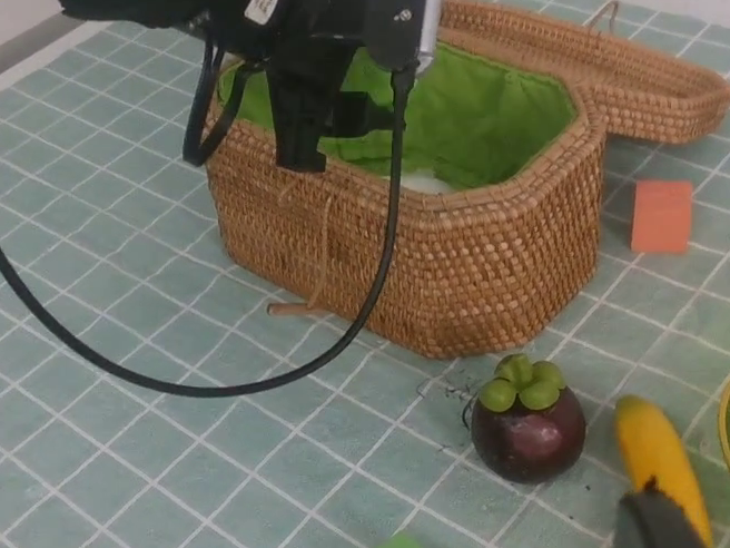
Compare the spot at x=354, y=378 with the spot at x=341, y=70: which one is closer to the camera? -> spot at x=341, y=70
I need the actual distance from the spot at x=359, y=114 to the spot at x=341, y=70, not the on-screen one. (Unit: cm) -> 2.9
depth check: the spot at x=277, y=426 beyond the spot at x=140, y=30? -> No
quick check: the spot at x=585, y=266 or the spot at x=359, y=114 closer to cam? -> spot at x=359, y=114
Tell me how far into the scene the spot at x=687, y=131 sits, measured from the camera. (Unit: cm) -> 70.9
